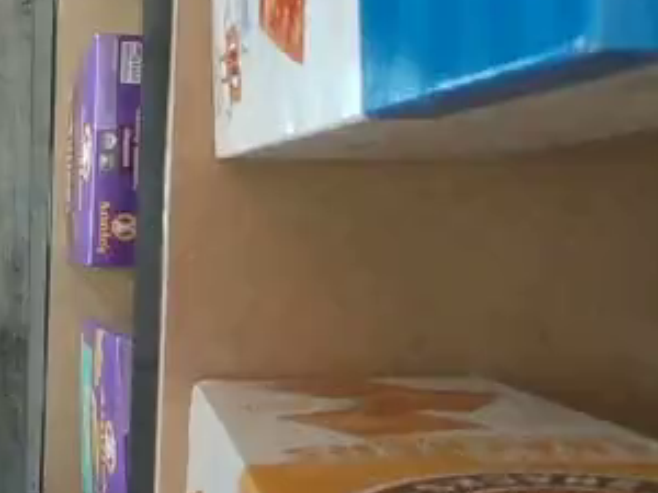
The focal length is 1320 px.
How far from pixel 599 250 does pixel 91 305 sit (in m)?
0.663

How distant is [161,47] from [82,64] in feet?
1.663

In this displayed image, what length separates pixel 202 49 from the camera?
328mm

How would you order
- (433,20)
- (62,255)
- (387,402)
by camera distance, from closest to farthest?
1. (433,20)
2. (387,402)
3. (62,255)

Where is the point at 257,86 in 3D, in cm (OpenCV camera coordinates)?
(-1.5, -3.3, 27.4)

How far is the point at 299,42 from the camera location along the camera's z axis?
0.238 meters

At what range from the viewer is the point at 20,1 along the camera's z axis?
3.344ft

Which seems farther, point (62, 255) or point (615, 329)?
point (62, 255)

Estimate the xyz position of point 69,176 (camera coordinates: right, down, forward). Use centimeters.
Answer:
(-18.6, -5.0, 93.7)

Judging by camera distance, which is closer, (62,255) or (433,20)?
(433,20)

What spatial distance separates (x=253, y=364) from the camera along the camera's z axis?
0.331 m

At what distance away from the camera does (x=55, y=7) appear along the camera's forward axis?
98.1 cm

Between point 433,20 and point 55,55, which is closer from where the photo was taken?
point 433,20

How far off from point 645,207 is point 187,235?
123mm

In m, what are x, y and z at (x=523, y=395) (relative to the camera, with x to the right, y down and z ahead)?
(0.044, 0.034, 0.303)

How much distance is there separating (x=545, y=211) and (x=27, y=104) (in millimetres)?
739

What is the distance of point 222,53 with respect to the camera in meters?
0.311

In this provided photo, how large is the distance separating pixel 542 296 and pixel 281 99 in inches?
4.82

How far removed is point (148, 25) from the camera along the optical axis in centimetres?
37.9

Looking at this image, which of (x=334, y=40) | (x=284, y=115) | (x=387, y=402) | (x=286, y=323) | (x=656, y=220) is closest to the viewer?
(x=334, y=40)

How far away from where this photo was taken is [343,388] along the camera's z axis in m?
0.316

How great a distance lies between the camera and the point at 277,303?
13.09 inches

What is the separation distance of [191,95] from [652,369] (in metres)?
0.142
